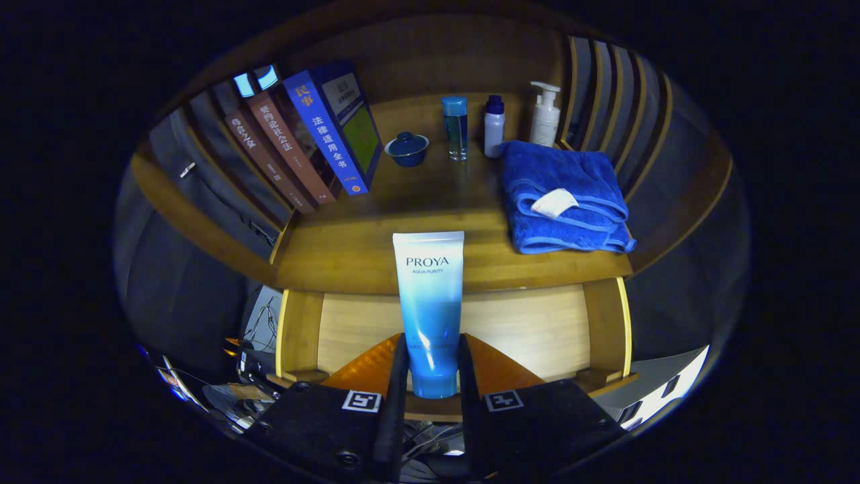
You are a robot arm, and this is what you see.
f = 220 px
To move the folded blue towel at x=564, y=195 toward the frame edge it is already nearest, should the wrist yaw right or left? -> left
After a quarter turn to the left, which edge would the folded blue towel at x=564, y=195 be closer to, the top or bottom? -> top
